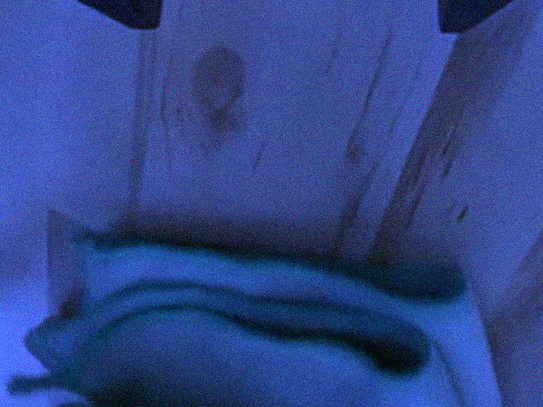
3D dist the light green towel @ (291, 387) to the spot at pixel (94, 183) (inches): 4
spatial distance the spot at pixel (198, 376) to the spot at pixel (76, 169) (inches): 4
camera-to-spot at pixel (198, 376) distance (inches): 12
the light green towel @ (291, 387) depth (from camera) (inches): 11
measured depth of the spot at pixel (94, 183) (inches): 12
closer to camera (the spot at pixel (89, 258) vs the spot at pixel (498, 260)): spot at pixel (498, 260)
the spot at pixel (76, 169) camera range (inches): 12
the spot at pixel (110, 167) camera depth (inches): 12
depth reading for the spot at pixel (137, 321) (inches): 12
